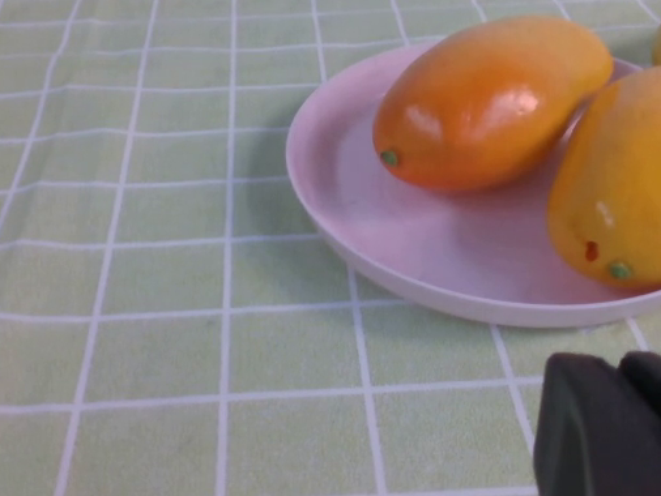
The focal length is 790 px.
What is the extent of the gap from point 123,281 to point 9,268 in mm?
47

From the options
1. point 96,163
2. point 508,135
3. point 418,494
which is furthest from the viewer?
point 96,163

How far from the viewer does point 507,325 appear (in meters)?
0.28

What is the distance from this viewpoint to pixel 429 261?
0.31 m

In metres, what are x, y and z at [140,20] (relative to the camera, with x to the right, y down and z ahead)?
(-0.111, -0.133, 0.459)

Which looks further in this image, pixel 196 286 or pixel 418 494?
pixel 196 286

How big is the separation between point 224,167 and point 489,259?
12.6cm

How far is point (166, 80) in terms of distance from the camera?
410 millimetres

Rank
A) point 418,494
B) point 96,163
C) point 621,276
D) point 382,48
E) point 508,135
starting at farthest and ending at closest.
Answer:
point 382,48, point 96,163, point 508,135, point 621,276, point 418,494

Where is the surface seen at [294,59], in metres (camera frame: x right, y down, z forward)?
(-0.019, -0.102, 0.425)

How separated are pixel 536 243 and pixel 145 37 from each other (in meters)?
0.26

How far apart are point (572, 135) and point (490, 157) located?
1.19 inches

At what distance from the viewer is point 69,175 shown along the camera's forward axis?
1.152ft

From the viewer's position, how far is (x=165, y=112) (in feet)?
1.27

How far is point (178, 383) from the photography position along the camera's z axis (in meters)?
0.27

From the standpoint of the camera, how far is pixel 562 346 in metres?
0.28

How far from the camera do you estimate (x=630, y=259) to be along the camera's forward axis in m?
0.26

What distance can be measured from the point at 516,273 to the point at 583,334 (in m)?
0.04

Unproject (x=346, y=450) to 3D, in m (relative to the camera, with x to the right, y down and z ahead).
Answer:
(0.005, 0.063, 0.246)

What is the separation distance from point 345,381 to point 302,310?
0.04 m

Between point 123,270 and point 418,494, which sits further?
point 123,270

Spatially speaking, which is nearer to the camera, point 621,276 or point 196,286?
point 621,276

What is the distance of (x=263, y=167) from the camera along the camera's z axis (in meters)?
0.35
